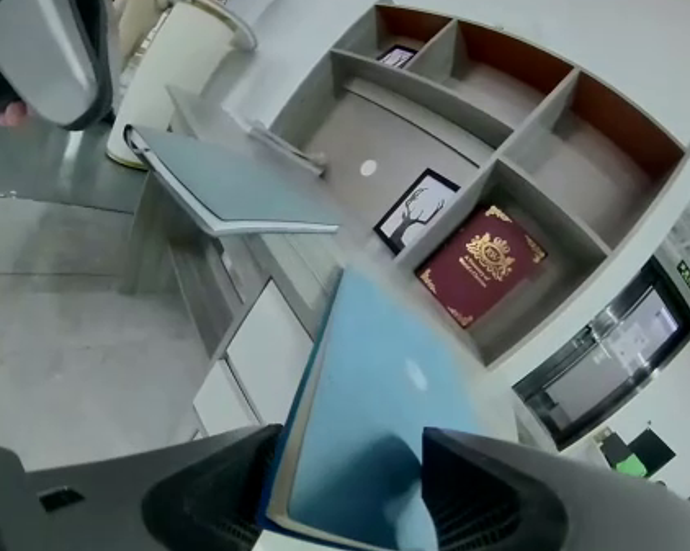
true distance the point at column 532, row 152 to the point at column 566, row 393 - 313 cm
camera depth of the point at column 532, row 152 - 43 cm
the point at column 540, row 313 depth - 37 cm
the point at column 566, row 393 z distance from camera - 204 cm
